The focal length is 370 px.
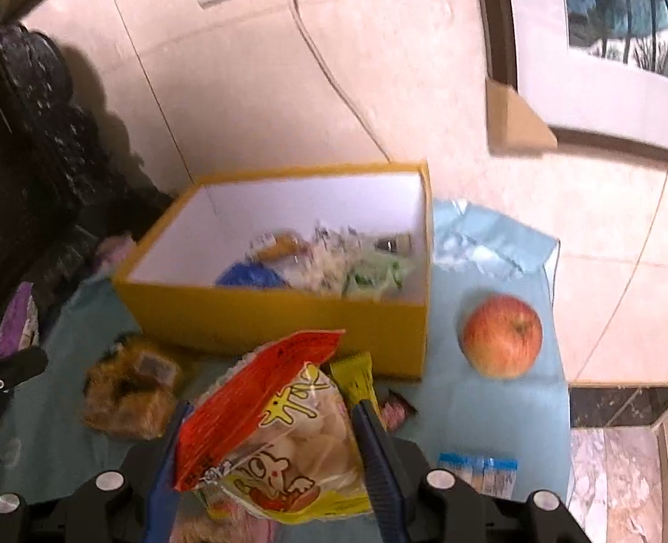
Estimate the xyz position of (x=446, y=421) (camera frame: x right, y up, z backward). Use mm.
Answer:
(108, -134, -315)

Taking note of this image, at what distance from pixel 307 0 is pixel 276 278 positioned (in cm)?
35.6

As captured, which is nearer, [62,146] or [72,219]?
[62,146]

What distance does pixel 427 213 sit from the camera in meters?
0.355

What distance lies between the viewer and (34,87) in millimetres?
384

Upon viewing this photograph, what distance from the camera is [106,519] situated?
0.161ft

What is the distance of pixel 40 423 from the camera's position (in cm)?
35.7

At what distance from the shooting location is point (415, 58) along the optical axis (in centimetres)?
40.7

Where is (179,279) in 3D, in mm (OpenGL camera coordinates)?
(-207, -9, -471)

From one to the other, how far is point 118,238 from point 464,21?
0.658 meters

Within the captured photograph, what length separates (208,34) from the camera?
1.353ft

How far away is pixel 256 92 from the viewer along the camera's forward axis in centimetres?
47.4

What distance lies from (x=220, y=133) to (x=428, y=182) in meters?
0.321

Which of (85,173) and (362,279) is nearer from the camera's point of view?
(362,279)

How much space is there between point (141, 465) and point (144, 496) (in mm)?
14

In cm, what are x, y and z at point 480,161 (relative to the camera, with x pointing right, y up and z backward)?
(21.2, 15.8, -48.7)

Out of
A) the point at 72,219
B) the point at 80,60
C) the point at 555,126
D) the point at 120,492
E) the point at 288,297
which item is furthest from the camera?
the point at 72,219

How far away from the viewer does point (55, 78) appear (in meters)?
0.378

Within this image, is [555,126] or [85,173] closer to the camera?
[555,126]

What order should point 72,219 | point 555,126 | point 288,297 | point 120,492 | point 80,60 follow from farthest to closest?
point 72,219 → point 80,60 → point 555,126 → point 288,297 → point 120,492

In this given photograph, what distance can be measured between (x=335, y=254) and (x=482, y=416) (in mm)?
242

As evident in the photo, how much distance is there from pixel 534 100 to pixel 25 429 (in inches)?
31.19

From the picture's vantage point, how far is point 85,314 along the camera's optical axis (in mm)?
499
